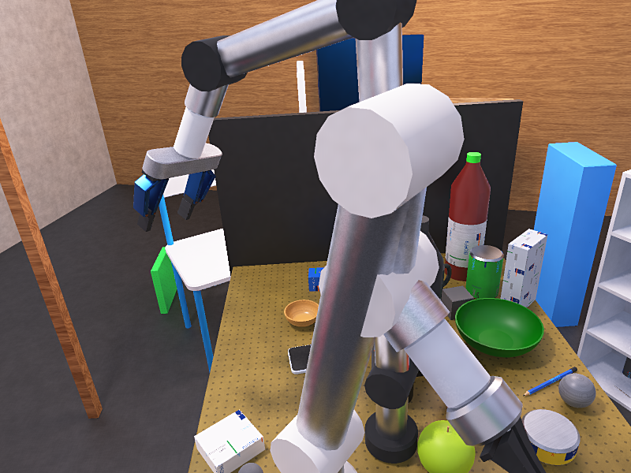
How far back from the lens is the box at <229, 443>, in inches?
Answer: 30.7 inches
From the camera, how far is the cube at <455, 299>, in inches?
Answer: 41.7 inches
At what distance from the camera does the bowl at <301, 312> appear, in inches?
Answer: 44.0 inches
